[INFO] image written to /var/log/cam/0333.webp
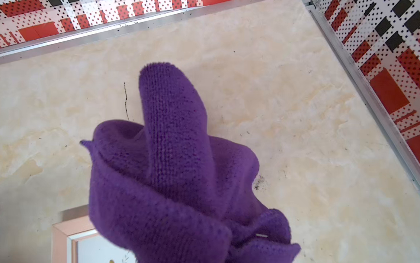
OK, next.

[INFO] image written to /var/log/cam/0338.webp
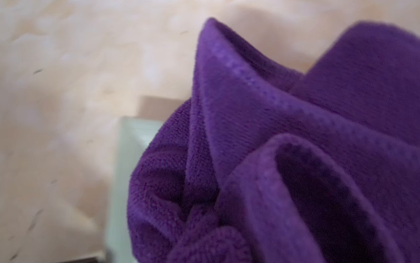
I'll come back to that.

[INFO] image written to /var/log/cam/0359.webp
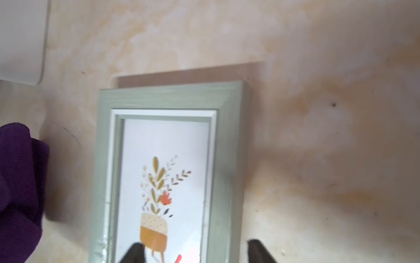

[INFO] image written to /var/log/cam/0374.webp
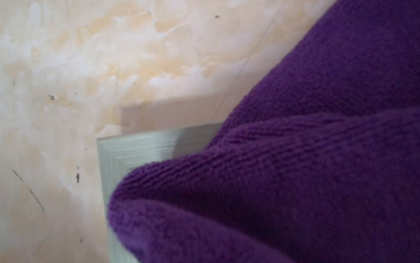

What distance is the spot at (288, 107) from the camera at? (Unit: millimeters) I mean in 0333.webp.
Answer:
Roughly 344 mm.
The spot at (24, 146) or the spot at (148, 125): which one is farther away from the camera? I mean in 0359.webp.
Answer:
The spot at (24, 146).
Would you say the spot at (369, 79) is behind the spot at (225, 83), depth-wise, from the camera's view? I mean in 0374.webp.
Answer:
No.
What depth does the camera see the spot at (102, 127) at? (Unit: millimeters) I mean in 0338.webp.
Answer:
Roughly 127 mm.
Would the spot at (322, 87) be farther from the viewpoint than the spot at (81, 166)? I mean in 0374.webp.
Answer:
No.
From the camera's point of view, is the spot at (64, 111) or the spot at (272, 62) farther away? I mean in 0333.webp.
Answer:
The spot at (272, 62).
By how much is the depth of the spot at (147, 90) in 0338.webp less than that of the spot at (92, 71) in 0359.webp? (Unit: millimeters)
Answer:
99 mm.
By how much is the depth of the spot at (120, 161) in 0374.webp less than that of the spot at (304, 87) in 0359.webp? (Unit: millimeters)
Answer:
25 mm.
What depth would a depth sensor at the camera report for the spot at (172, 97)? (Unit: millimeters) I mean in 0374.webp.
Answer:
Roughly 113 mm.
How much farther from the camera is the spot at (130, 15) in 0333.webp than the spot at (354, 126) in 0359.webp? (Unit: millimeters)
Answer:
293 mm.
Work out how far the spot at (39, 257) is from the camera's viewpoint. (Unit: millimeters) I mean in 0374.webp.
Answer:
Roughly 147 mm.
